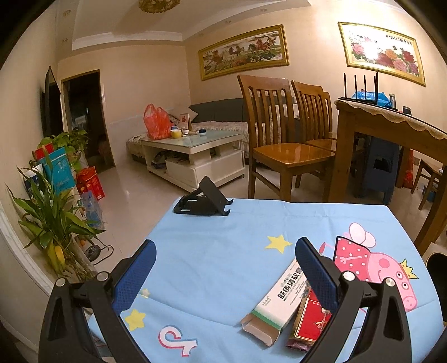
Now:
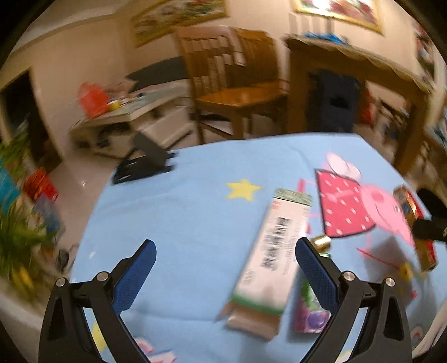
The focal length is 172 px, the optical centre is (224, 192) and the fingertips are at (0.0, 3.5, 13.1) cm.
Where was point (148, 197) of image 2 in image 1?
[201, 233]
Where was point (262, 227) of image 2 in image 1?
[285, 272]
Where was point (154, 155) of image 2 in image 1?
[215, 199]
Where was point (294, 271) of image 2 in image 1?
[298, 304]
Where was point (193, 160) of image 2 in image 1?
[245, 211]
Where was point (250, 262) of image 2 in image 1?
[270, 292]
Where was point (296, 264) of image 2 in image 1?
[300, 300]
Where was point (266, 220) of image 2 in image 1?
[289, 268]
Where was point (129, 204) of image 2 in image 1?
[186, 234]
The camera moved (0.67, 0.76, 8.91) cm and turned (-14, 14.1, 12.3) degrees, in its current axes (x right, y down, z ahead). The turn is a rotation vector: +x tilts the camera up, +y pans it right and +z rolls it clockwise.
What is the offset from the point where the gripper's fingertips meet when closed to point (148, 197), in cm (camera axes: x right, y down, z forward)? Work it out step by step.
Same point in image 1: (201, 233)
Lens distortion: too large to triangulate
Depth ≈ 27.3 cm
Right of the camera ≈ -13.1 cm
Down from the camera ≈ 0.8 cm
From the fingertips = (right, down, depth) - fingertips = (-13.1, 0.8, 27.3) - (0.0, 3.5, 13.1) = (-13.1, -2.7, 14.2) cm
Between the fingers? no
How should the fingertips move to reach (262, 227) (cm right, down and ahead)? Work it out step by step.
Same point in image 1: (285, 272)
Lens distortion: too large to triangulate
Depth ≈ 17.8 cm
Right of the camera ≈ 4.1 cm
Down from the camera ≈ 3.7 cm
From the fingertips = (right, down, depth) - fingertips = (4.1, 3.7, 17.8) - (0.0, 3.5, 13.1) = (4.1, 0.2, 4.7) cm
Between the fingers? no
